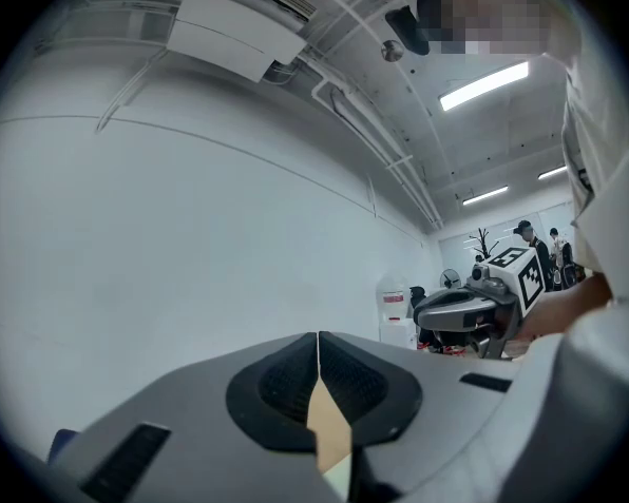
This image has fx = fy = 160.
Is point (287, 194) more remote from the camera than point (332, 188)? nope
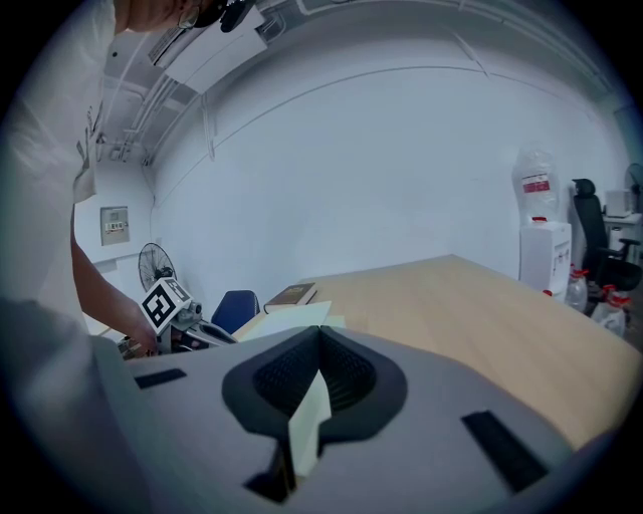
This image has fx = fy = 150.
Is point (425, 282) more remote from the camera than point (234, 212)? nope
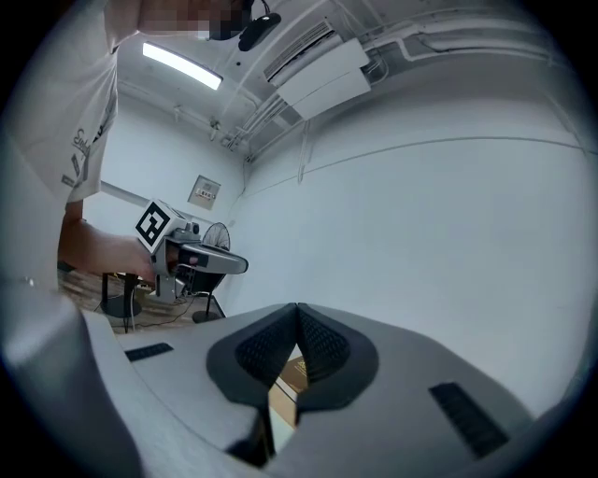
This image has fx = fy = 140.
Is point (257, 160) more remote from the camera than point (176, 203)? yep
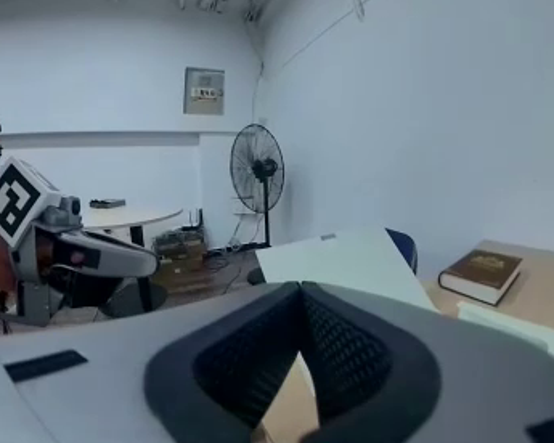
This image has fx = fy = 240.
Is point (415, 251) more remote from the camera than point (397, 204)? nope
